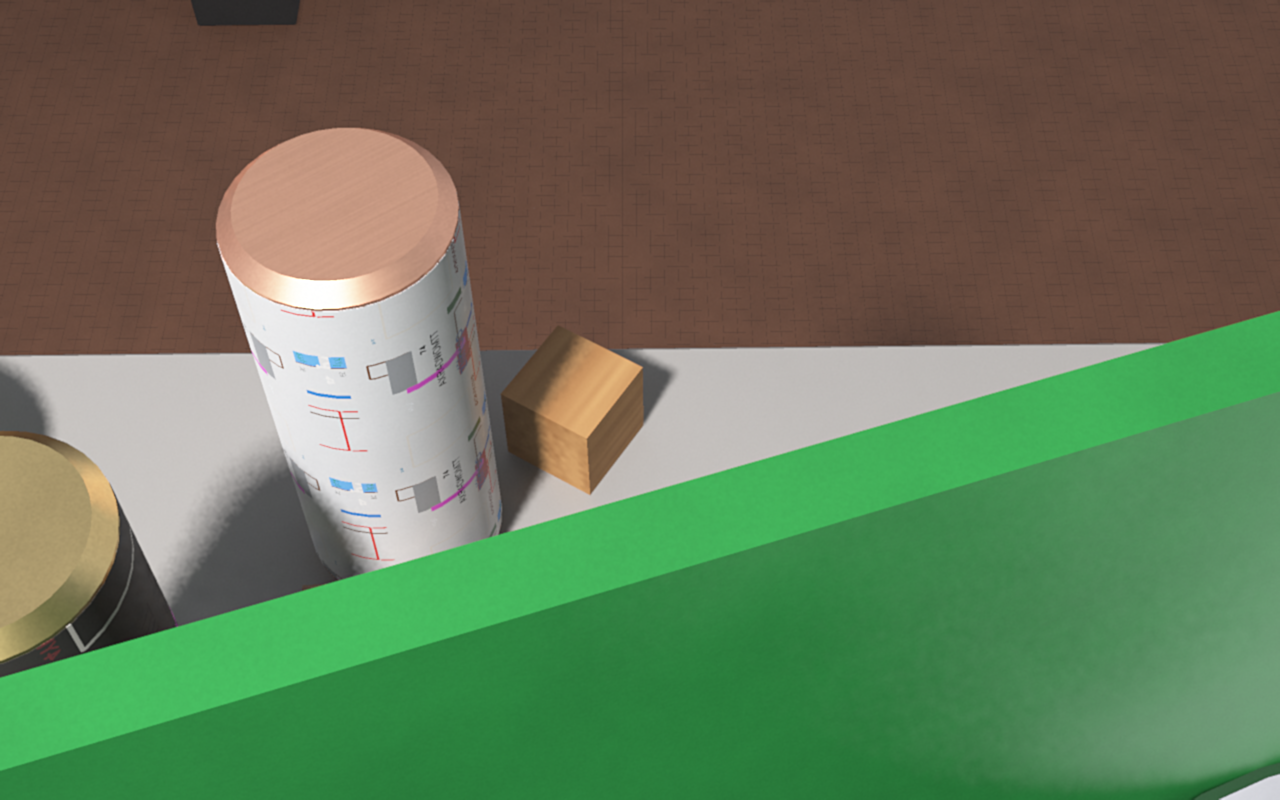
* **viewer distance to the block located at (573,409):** 46.6 cm.
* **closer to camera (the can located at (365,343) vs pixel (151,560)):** The can located at (365,343).
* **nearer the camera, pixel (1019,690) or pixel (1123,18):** Pixel (1019,690).
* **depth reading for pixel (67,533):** 32.0 cm.
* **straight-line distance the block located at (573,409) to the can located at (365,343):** 10.7 cm.
